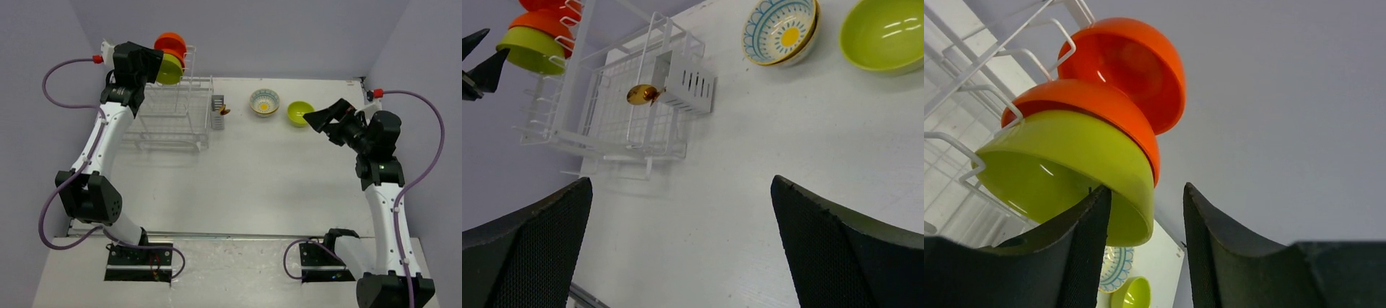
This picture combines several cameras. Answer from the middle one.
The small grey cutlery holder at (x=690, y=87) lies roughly 40cm from the fingertips.
